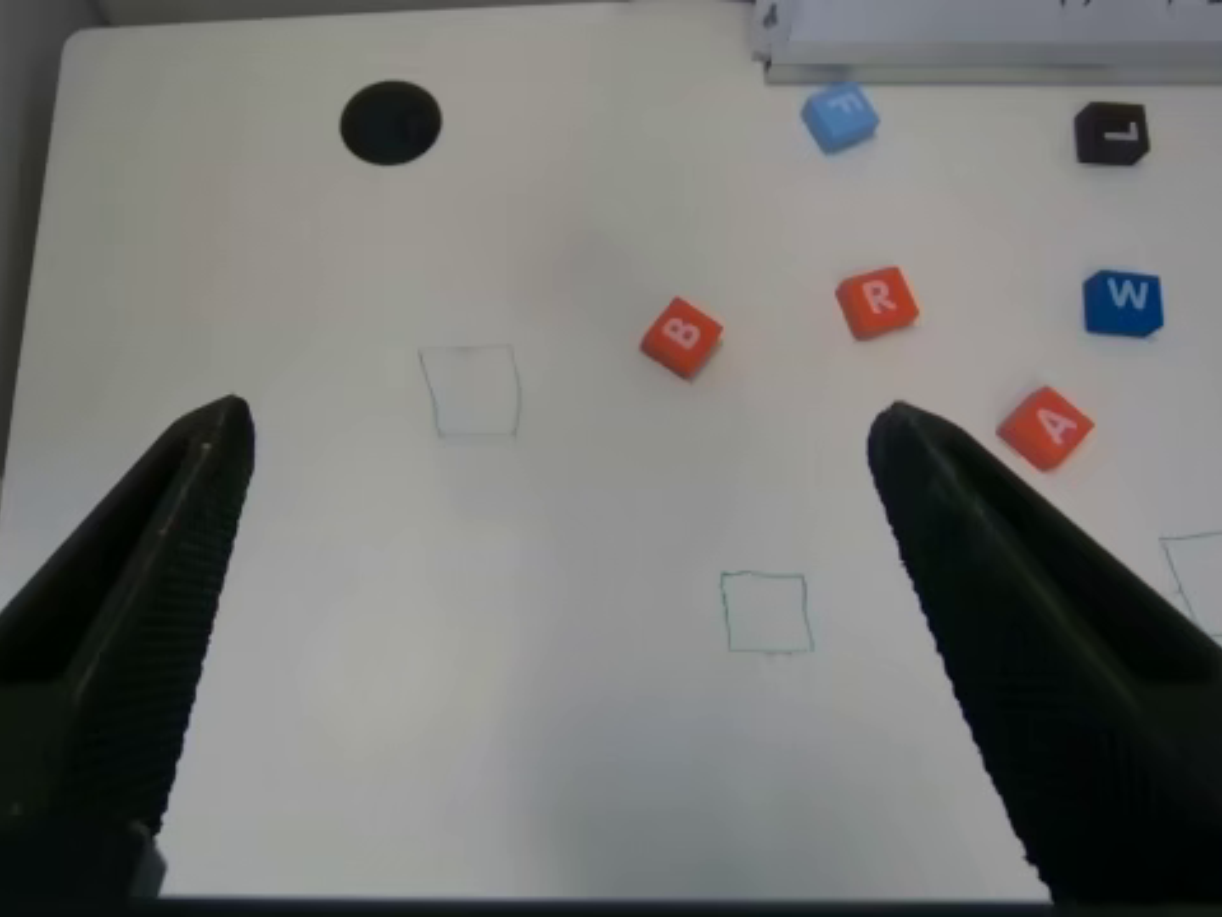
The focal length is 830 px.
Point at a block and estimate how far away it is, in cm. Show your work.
Position in the image: (1045, 426)
Endpoints: (1019, 403), (1070, 454)
Apparent size = √((1070 - 1019)² + (454 - 403)²) = 72 px
True size ≈ 3.3 cm
Distance = focal length × true size / apparent size = 830 × 3.3 / 72 = 38.0 cm
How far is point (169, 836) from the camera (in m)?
0.367
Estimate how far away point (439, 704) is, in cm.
38.1
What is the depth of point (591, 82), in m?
0.481
